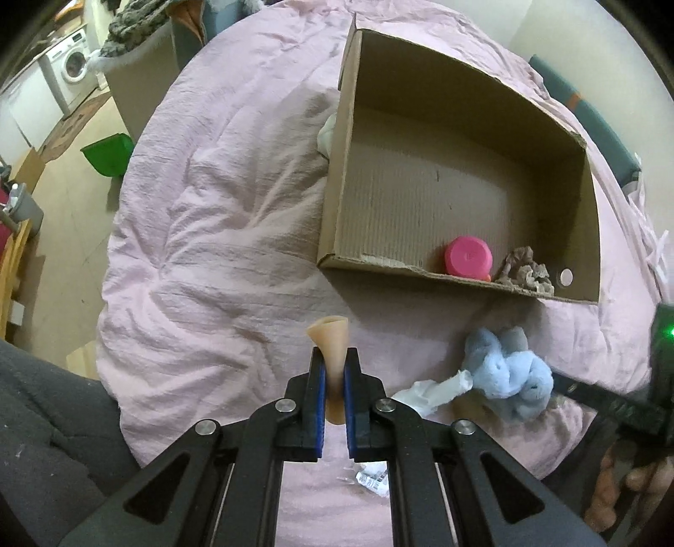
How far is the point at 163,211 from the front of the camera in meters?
0.213

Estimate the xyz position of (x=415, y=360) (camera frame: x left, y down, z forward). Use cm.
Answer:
(-6.6, 6.1, 19.8)

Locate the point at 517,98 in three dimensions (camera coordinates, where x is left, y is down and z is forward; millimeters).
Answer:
(-170, -173, 145)

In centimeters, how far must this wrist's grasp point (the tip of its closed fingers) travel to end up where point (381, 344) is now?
7.4

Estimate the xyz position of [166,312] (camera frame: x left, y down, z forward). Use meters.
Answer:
(0.141, 0.022, 0.185)

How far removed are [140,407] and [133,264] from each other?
0.140m

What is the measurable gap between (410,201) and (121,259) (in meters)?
0.295

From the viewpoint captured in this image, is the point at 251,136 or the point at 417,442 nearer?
the point at 417,442

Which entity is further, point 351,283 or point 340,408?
point 351,283

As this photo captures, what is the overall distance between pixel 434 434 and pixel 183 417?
0.574 feet

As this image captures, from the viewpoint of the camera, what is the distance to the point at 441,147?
0.780 ft

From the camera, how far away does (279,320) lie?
0.183 metres

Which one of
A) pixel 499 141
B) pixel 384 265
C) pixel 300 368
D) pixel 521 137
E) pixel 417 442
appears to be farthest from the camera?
pixel 499 141

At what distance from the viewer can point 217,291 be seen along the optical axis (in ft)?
0.612

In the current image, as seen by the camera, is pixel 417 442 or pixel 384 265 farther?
pixel 384 265

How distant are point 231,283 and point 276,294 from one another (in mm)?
37

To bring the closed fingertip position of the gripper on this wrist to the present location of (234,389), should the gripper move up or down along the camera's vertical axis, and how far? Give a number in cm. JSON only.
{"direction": "down", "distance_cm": 4.2}

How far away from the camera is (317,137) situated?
25.2cm

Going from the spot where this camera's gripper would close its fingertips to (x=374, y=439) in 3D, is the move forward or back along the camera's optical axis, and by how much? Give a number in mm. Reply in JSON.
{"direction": "back", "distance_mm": 63}

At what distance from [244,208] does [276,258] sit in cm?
6.9

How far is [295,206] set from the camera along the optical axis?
22.9cm

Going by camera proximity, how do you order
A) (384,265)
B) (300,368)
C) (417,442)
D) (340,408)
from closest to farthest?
(417,442) → (340,408) → (384,265) → (300,368)

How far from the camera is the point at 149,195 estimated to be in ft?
0.681

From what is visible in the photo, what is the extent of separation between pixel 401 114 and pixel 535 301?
26.2 cm

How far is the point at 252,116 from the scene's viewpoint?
252 mm

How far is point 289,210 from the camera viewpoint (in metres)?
0.228

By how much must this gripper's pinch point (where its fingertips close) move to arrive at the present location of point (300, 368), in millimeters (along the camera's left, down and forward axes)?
(24, 25, 48)
